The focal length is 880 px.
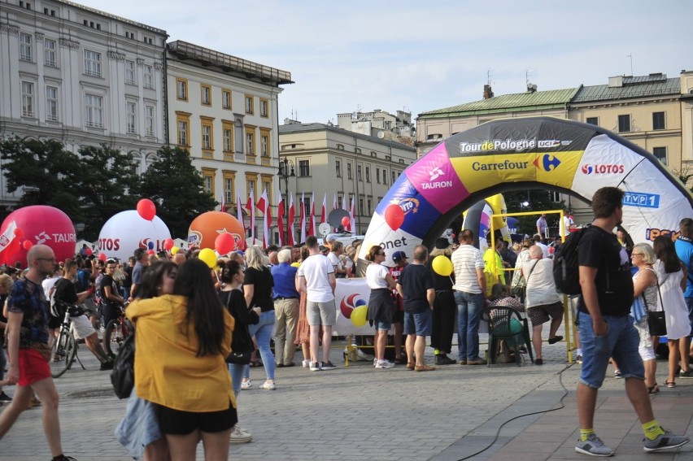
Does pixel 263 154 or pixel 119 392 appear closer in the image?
pixel 119 392

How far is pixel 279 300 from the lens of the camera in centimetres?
1374

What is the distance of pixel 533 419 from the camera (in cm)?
828

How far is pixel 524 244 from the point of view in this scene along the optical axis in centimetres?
1753

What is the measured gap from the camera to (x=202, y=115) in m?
62.4

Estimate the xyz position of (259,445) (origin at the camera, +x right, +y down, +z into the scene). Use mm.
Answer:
(-758, 1880, 7738)

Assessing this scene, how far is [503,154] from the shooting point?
13.9 m

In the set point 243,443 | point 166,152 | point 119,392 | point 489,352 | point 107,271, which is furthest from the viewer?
point 166,152

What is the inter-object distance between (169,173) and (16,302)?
41350 millimetres

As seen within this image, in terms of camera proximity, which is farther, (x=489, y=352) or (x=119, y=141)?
(x=119, y=141)

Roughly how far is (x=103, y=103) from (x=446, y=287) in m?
44.7

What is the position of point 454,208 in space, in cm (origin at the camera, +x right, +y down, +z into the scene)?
(177, -36, 1451)

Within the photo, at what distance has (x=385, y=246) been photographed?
14656 millimetres

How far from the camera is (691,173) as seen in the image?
77.9m

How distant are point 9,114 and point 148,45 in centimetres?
1253

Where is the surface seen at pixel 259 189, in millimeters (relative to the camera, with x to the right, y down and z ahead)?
(-6744, -3230, 68812)

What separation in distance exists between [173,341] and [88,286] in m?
17.0

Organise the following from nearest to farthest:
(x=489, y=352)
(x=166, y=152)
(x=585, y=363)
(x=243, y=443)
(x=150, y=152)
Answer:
(x=585, y=363)
(x=243, y=443)
(x=489, y=352)
(x=166, y=152)
(x=150, y=152)

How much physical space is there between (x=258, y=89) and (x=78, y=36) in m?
18.7

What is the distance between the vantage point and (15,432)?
9.05 meters

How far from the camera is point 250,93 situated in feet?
222

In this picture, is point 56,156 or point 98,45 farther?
point 98,45

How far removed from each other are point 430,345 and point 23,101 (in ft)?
131
